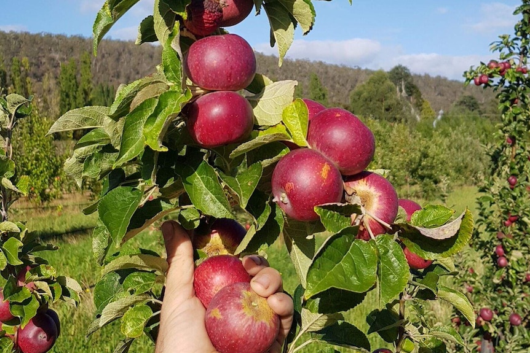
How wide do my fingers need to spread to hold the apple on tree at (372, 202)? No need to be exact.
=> About 3 inches, judging by the image.
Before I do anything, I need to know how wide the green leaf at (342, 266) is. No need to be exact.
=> About 2 inches.
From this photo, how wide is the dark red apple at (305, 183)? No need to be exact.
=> Somewhere near 3 inches.
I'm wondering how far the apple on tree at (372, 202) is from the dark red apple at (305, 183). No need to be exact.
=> About 3 inches.
